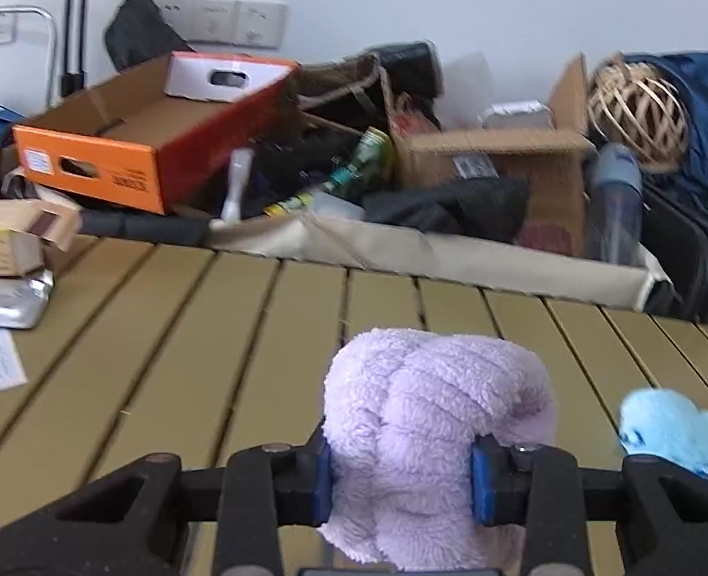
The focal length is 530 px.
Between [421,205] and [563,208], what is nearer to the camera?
[421,205]

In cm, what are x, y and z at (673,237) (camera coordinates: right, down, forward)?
(36.4, -5.9, 52.7)

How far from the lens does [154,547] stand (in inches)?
2.69

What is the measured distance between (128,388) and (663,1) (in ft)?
3.600

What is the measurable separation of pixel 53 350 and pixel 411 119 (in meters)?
0.577

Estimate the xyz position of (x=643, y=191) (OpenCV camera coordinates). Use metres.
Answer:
(0.381, -0.130, 0.619)

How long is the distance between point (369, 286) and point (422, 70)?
1.517 ft

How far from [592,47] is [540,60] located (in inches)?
4.37

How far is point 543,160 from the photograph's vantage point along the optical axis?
58.7 cm

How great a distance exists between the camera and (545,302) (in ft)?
1.524

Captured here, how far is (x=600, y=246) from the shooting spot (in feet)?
1.902

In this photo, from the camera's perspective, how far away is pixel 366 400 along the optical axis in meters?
0.123

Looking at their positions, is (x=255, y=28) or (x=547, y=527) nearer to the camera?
(x=547, y=527)

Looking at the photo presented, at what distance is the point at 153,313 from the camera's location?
36.1 centimetres

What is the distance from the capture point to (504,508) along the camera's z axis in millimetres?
93

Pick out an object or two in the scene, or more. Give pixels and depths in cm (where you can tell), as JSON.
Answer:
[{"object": "orange cardboard box", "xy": [138, 140]}, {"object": "fluffy lilac cloth", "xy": [429, 417], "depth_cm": 11.7}, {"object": "slatted olive-yellow table", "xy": [181, 388], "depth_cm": 29.4}]

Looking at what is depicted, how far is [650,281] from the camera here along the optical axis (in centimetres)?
51.1
